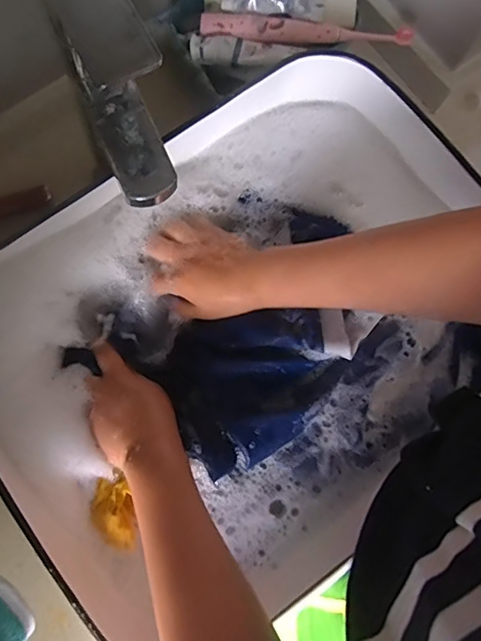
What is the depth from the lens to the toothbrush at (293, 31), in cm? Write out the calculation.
Edge pixels: (199, 22), (412, 41)
Physical size across the line of sight ~ 24.0 cm
Size in pixels = sqrt((412 - 199)**2 + (41 - 22)**2) = 214 px
Focal length ~ 520 px
Distance from the camera = focal length * physical size / size in pixels = 520 * 24.0 / 214 = 58.3 cm
